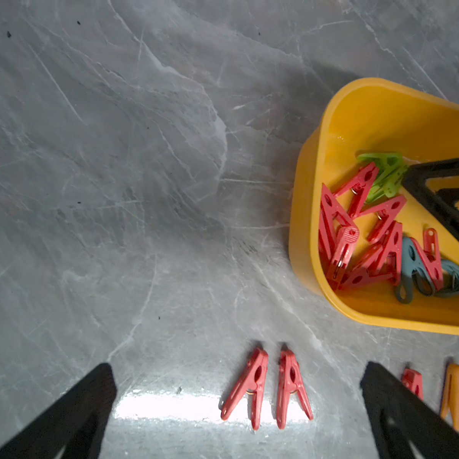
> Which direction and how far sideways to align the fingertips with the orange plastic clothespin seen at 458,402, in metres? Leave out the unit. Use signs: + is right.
+0.207
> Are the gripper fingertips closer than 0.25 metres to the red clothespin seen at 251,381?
yes
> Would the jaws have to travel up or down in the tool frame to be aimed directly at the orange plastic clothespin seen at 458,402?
down
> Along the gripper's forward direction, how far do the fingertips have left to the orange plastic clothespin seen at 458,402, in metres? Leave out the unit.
0.087
